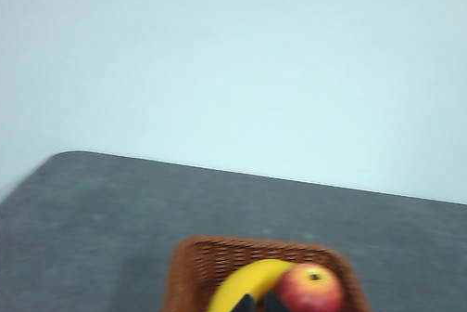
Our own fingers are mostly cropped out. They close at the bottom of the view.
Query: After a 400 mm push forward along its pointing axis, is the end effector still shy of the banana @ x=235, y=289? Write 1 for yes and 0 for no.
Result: 0
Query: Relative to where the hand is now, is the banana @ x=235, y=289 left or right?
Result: Left
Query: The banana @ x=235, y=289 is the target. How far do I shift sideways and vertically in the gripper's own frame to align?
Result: Left by 25 mm, down by 154 mm
